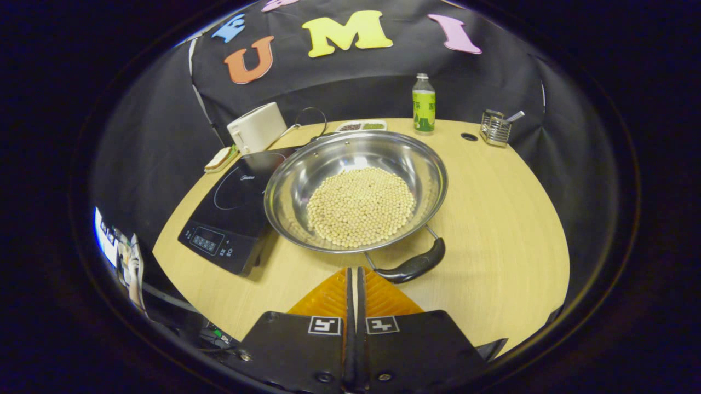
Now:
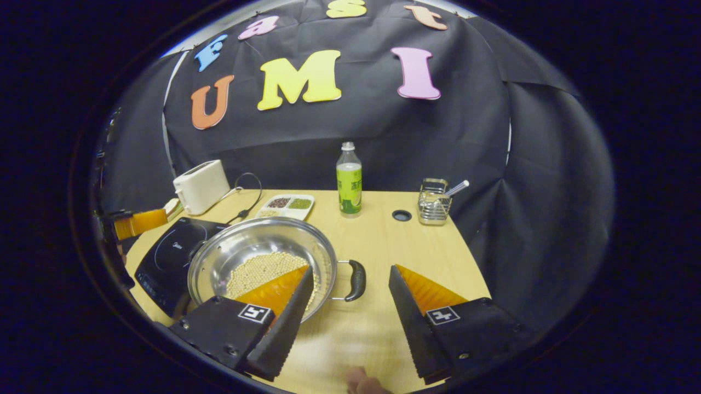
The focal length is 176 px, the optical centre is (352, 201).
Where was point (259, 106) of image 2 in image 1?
[311, 54]
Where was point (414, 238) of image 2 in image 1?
[485, 154]
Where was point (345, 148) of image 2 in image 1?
[420, 76]
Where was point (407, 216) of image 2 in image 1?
[474, 138]
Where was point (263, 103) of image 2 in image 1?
[314, 51]
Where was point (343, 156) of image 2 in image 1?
[418, 84]
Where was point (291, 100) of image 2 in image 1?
[344, 48]
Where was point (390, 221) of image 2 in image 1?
[461, 140]
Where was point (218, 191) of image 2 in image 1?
[277, 129]
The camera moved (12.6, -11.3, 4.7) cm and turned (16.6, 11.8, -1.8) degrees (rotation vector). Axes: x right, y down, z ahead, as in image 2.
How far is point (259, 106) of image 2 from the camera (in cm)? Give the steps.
Same point in image 1: (311, 54)
Lens distortion: too large to triangulate
Depth by eye ~ 59.2 cm
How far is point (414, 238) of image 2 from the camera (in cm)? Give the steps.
Same point in image 1: (485, 154)
Lens distortion: too large to triangulate
Depth by eye ~ 39.7 cm
